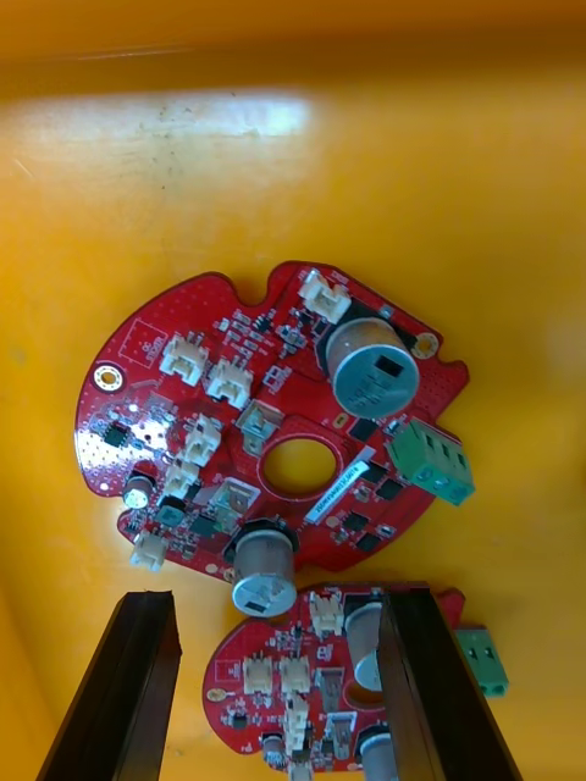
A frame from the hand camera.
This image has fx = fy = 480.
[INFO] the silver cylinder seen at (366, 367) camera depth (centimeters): 8.8
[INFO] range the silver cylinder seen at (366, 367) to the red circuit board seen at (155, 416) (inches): 2.0
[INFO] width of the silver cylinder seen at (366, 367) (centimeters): 1.5
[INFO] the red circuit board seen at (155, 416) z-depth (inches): 4.3
